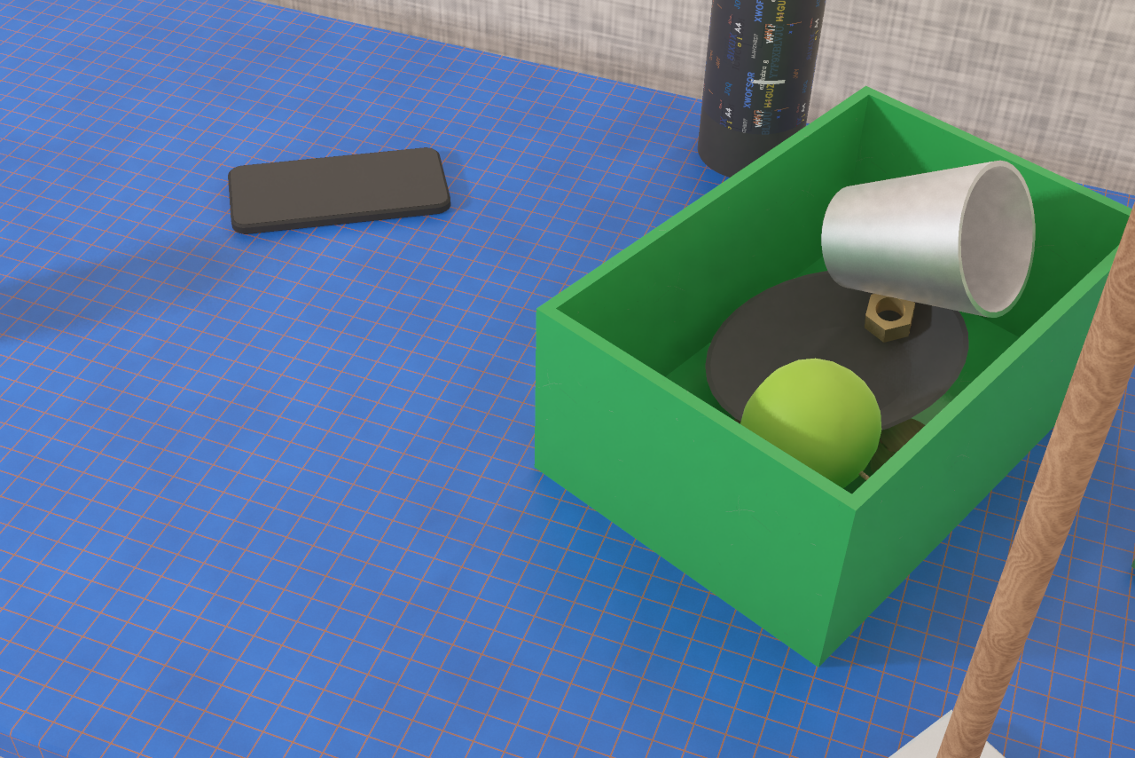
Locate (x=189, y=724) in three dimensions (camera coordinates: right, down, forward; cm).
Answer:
(-18.4, 16.8, 71.4)

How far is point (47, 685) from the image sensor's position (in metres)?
0.73

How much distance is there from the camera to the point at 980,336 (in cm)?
93.0

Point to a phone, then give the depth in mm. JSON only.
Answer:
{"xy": [337, 190], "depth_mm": 1018}

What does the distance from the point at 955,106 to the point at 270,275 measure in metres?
0.73

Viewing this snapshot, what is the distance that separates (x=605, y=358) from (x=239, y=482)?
0.765ft

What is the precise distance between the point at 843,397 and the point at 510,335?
0.876ft

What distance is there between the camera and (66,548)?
79.2 centimetres

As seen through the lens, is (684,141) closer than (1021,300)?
No

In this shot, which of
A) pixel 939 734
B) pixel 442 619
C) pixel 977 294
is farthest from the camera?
pixel 977 294

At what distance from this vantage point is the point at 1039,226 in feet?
2.88

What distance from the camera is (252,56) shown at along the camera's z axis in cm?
115.7

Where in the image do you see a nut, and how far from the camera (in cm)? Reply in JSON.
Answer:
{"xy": [886, 327], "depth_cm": 84.3}

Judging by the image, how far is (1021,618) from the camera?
54.4 centimetres

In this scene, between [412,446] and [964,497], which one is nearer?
[964,497]

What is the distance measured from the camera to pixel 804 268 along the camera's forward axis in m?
0.97

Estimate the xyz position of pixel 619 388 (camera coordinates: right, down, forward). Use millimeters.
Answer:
(26, 5, 745)

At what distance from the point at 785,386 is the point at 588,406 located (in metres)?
0.11

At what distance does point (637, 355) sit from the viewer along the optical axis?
856mm
